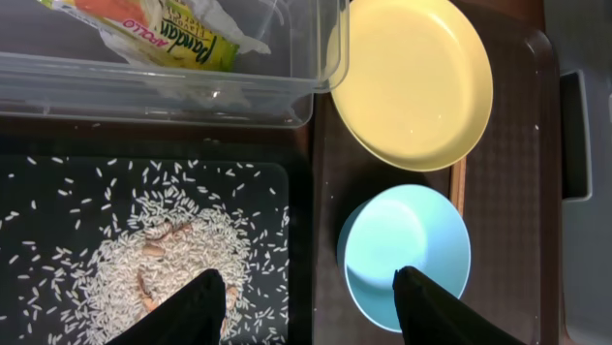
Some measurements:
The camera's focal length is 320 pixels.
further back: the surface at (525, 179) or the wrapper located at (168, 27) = the surface at (525, 179)
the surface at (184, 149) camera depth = 25 centimeters
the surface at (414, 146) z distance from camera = 32 centimeters
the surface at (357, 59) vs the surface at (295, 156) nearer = the surface at (295, 156)
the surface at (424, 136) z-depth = 32 centimeters
